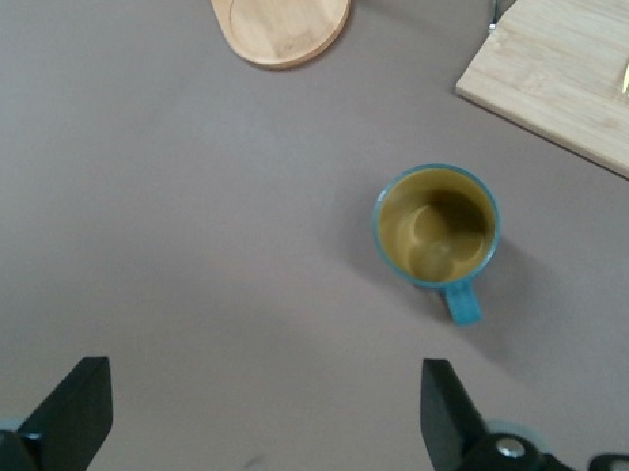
Along where the gripper points, the separation between its tips and the cup at (x=435, y=212) is two hundred eighty-one millimetres.
Laterally, the cutting board at (x=549, y=65) lies away from the gripper tips by two hundred seventeen millimetres to the right.
Depth-wise, along the approach, the cutting board at (x=549, y=65) lies in front of the fingers by two hundred eighty-three millimetres.
The planar move that aligns the end effector with the cup at (x=435, y=212) is one hundred twenty-four millimetres to the right and nineteen millimetres up.
In the gripper frame, the vertical correction needed to align with the cutting board at (x=549, y=65) is one hundred forty-one millimetres up.
